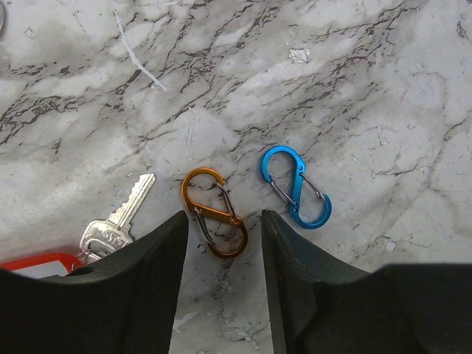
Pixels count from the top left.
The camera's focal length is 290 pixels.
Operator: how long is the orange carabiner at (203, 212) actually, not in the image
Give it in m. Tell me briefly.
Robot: Around 0.051 metres long.
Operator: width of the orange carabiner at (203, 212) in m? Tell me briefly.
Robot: It measures about 0.020 metres.
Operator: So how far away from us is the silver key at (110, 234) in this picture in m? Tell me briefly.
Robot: That's 0.147 metres.
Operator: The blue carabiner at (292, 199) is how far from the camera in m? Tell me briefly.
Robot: It's roughly 0.155 metres from the lens.
